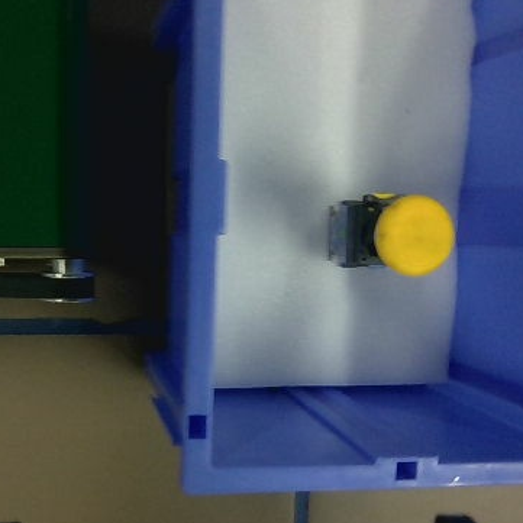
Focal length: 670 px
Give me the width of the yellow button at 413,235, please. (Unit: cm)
3.8
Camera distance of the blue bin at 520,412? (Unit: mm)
352
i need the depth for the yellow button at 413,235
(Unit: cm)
31.6
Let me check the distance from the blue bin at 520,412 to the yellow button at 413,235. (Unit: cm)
11.8
